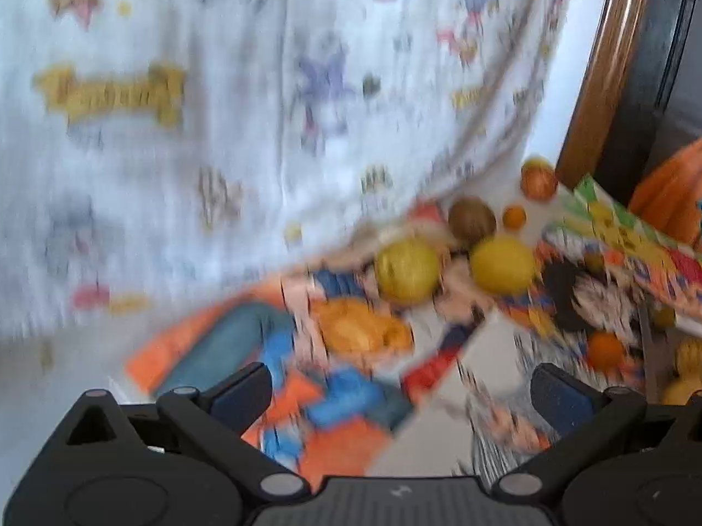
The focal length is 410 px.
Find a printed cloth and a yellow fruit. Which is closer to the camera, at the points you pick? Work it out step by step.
Printed cloth: at (204, 81), depth ≈ 15.7 cm
Yellow fruit: at (503, 264), depth ≈ 35.7 cm
Depths: 15.7 < 35.7
Closer to the camera: printed cloth
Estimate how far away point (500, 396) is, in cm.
26.5
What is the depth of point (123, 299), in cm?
18.0
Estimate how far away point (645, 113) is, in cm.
76.4
